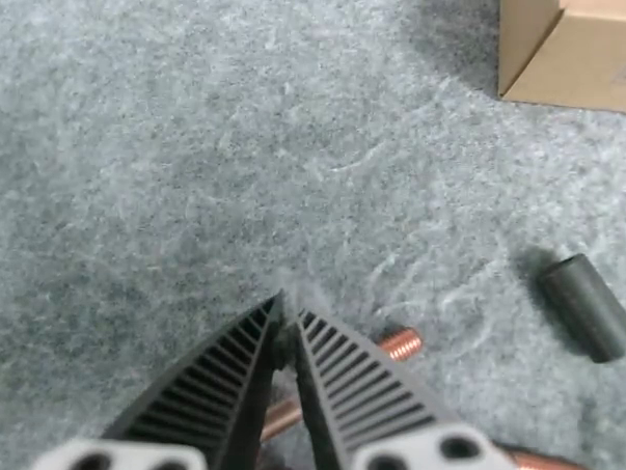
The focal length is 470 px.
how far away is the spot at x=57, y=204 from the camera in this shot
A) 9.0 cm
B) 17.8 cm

B

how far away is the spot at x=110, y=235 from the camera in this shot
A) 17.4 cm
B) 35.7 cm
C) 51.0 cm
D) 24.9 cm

A

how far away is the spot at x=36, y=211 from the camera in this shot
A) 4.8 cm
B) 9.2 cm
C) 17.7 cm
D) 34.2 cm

C

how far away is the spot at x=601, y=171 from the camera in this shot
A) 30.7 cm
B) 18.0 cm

B

